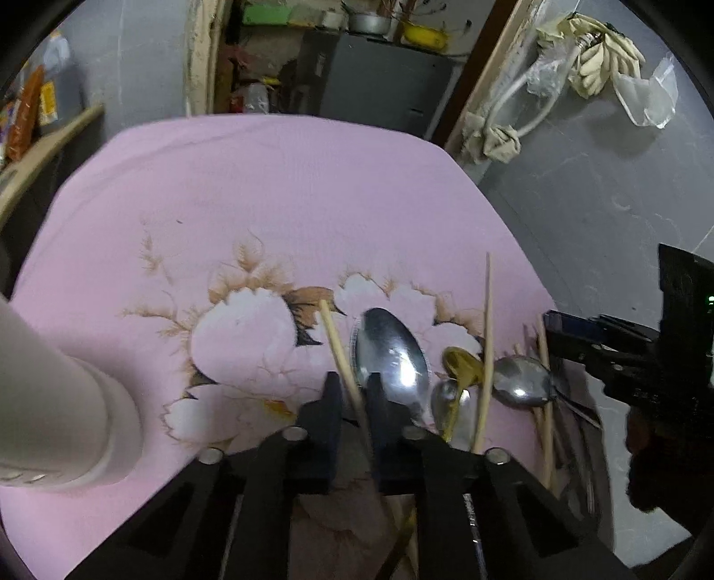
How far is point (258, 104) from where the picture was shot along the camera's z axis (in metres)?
1.062

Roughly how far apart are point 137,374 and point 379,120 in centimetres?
112.4

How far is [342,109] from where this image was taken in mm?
804

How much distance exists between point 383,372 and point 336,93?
0.997 meters

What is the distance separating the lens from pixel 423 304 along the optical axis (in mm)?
166

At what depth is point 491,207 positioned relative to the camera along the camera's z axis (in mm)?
278

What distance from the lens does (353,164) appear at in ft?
0.758

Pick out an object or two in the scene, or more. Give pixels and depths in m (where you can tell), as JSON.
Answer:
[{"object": "gold spoon", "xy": [462, 366], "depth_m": 0.146}, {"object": "pink flowered cloth", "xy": [276, 187], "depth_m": 0.184}, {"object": "wooden chopstick", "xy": [339, 348], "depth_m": 0.133}, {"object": "white cylindrical holder", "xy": [58, 401]}, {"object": "small steel spoon", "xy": [522, 381], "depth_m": 0.140}, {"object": "large steel spoon", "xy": [390, 352], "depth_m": 0.130}]

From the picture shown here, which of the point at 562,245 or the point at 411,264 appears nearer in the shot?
the point at 411,264

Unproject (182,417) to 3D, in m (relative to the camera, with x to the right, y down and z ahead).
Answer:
(-0.075, 0.047, 0.098)

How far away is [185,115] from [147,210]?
48.7 cm

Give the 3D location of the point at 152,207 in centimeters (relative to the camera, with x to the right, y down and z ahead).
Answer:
(-13.8, -7.2, 14.3)

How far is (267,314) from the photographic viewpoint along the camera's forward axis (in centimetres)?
12.9

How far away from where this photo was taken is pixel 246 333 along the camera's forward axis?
12.3cm

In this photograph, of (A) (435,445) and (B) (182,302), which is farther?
(B) (182,302)

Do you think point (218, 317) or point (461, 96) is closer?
point (218, 317)

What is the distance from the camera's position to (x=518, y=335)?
7.01 inches

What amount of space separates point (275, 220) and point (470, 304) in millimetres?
143
